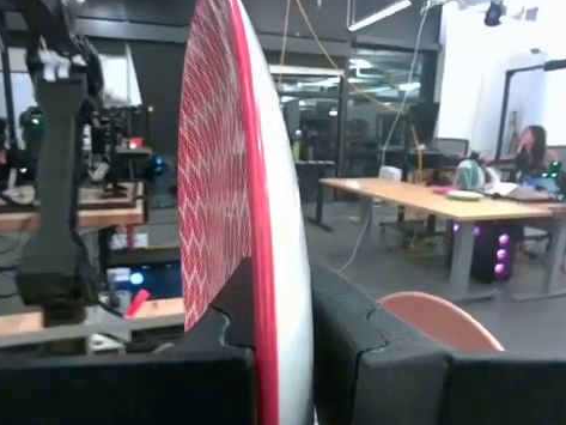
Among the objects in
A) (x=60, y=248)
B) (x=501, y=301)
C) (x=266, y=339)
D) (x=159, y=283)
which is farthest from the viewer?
(x=501, y=301)

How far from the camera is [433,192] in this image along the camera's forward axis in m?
3.107

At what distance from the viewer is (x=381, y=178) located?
382.5 cm

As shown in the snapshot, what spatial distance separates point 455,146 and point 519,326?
2017 mm

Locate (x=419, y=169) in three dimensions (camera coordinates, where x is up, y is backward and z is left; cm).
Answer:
(41.0, -377.3, -128.7)

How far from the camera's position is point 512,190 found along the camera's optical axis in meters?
2.922

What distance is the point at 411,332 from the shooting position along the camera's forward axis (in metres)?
0.067

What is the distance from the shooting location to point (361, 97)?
420.1 centimetres

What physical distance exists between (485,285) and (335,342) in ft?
10.740

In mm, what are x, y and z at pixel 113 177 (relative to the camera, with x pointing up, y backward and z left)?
(193, -2102, 943)

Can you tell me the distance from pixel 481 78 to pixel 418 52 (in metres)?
0.698

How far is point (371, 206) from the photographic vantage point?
12.472ft

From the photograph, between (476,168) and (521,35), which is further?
(521,35)

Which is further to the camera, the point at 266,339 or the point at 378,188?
the point at 378,188

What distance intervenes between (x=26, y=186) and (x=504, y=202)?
294.5 cm

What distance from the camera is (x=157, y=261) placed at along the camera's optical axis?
75.23 inches

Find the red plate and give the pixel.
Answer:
[226, 189]

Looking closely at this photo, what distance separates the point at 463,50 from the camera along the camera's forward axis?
4062mm
